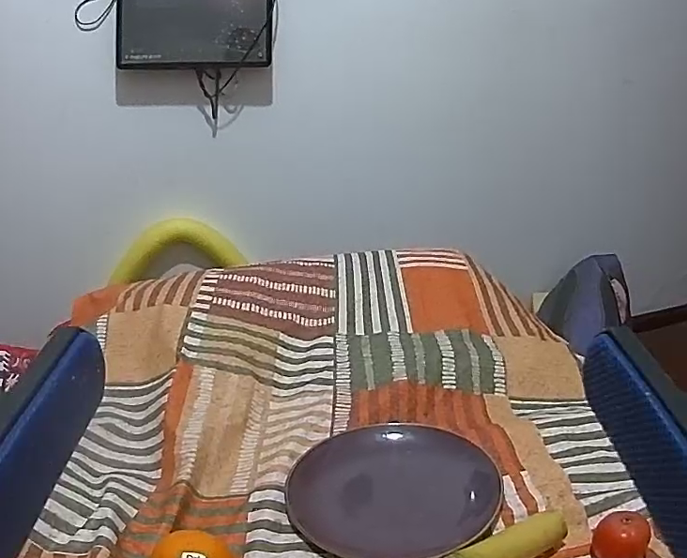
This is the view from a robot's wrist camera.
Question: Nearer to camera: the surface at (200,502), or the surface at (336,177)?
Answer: The surface at (200,502) is the nearer one.

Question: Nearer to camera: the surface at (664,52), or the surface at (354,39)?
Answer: The surface at (354,39) is the nearer one.

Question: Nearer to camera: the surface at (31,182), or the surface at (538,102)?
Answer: The surface at (31,182) is the nearer one.

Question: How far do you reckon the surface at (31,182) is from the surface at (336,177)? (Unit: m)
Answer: About 0.84 m.

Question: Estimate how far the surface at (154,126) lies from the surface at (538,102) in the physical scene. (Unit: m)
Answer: 1.11 m

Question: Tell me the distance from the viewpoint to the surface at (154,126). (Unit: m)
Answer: The surface at (154,126) sits about 1.40 m away.

